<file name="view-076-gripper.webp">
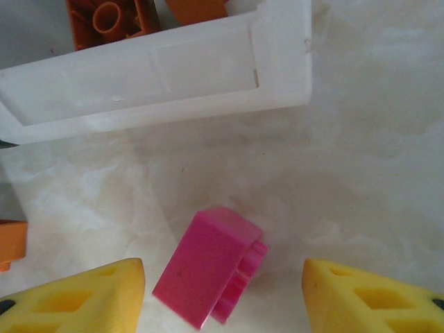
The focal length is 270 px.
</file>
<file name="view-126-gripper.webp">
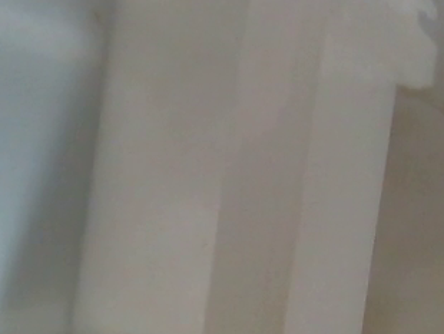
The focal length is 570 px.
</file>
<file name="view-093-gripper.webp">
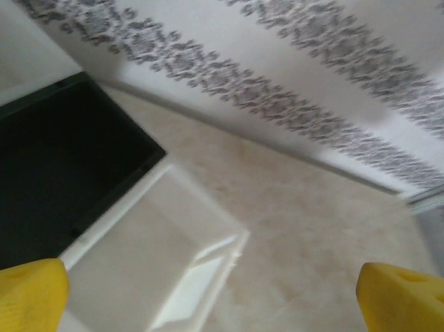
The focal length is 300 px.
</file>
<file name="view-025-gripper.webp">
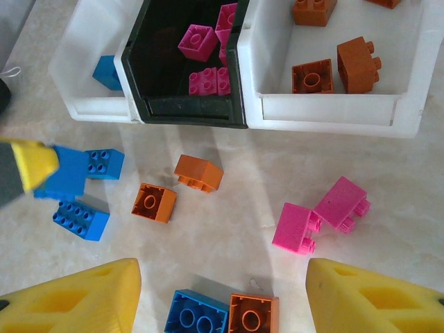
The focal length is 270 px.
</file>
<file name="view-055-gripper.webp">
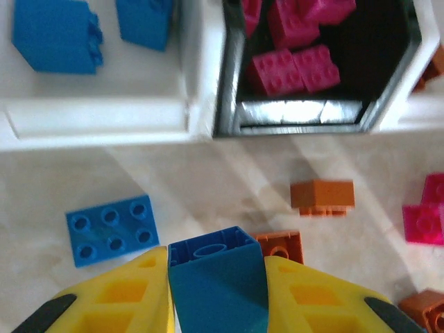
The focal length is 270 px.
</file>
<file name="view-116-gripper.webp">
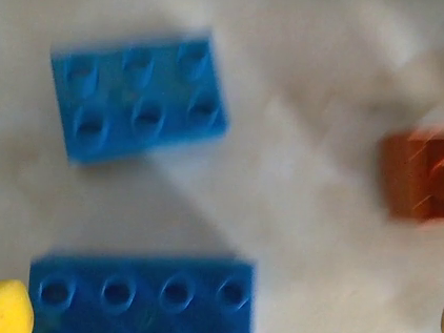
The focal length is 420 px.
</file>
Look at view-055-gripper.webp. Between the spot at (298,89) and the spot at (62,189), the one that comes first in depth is the spot at (62,189).
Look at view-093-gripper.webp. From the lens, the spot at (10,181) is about 0.275 m away.
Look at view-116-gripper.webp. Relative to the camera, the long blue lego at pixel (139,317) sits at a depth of 0.111 m.
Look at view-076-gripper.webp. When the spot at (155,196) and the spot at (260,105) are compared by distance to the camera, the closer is the spot at (260,105).
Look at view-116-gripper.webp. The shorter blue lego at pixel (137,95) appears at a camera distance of 0.120 m.
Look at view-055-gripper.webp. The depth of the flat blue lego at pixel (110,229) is 0.157 m.
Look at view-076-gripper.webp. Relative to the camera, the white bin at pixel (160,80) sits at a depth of 0.085 m.
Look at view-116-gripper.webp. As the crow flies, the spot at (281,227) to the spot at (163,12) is 0.086 m.
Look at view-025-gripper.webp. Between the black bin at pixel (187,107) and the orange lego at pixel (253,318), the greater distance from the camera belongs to the black bin.
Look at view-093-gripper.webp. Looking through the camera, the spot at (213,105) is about 0.493 m away.
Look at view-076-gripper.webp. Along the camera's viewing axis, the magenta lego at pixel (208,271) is 0.083 m out.
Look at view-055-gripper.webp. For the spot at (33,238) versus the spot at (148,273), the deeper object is the spot at (33,238).
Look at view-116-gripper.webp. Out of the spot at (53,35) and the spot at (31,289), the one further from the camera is the spot at (53,35).
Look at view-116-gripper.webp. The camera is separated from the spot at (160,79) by 0.121 m.
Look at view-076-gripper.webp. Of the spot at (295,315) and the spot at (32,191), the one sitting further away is the spot at (32,191).
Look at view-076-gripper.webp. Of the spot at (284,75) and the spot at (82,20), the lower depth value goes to the spot at (284,75).
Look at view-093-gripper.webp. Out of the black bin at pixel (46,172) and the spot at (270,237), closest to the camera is the black bin at pixel (46,172).
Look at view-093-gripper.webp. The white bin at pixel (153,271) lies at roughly 0.322 m from the camera.
